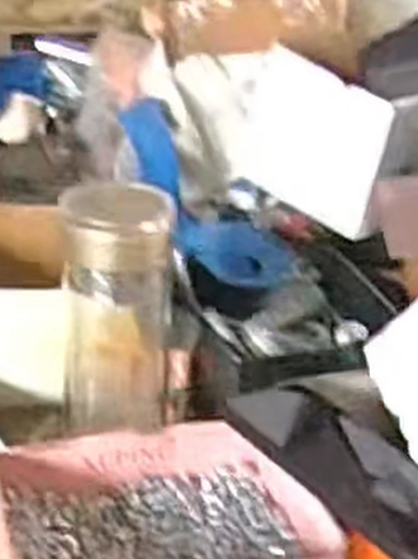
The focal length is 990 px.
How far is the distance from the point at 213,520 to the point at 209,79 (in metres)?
0.373

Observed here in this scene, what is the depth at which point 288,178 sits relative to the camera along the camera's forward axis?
75.7 centimetres

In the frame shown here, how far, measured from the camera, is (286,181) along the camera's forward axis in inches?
29.89

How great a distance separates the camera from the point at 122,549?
559 millimetres

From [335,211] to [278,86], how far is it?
0.109 metres

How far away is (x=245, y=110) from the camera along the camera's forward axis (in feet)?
2.593

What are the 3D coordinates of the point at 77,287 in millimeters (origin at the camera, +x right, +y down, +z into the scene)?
(-76, 5, 578)

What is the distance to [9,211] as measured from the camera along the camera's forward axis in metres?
0.760

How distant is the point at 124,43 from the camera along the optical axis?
3.425 ft

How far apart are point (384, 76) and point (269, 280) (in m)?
0.201

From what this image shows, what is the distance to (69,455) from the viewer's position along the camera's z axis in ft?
1.902

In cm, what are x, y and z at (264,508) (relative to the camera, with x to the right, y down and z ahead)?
(3.3, 13.7, 58.4)

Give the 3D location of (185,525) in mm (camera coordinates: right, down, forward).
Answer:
(-14, 146, 579)

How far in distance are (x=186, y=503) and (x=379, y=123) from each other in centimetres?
28.0

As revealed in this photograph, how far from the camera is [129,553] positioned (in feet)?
1.834

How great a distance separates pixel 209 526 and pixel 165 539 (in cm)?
2.8

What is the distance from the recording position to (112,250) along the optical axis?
0.562 metres
